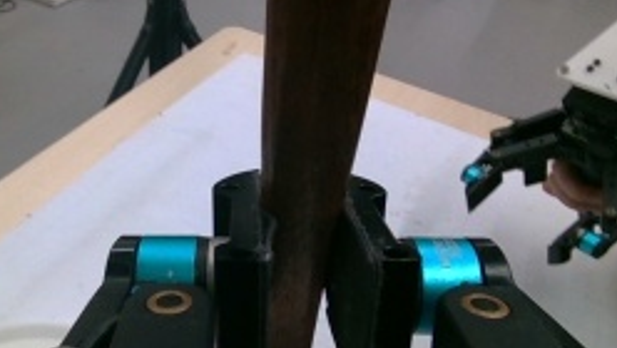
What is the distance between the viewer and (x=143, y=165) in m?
0.54

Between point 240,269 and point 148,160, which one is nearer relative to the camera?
point 240,269

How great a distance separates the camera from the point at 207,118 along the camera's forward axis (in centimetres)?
62.3

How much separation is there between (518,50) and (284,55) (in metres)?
2.64

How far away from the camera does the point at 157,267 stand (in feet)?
0.26

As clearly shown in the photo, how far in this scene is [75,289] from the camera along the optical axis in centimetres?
41.1

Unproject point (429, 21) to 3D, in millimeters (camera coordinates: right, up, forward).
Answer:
(543, 703, 2591)

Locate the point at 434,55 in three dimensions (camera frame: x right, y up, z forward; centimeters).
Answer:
(50.7, 48.6, 232.1)

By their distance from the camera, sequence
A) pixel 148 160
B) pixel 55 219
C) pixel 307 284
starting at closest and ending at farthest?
pixel 307 284 < pixel 55 219 < pixel 148 160

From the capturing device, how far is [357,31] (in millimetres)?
71

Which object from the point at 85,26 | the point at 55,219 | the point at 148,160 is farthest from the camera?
the point at 85,26

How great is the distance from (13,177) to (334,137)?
0.53 meters

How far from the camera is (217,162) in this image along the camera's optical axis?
22.17 inches

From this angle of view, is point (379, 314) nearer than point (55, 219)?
Yes

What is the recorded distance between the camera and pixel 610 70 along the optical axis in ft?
1.27

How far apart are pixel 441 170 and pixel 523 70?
1.91m

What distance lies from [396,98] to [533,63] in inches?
74.34

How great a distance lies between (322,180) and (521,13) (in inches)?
120.74

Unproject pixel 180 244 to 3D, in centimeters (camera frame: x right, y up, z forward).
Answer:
(-2.0, -1.1, 8.3)

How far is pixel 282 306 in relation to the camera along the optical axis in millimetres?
98

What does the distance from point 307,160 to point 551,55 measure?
2.68m

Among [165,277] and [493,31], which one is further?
[493,31]

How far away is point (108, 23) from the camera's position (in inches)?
82.69
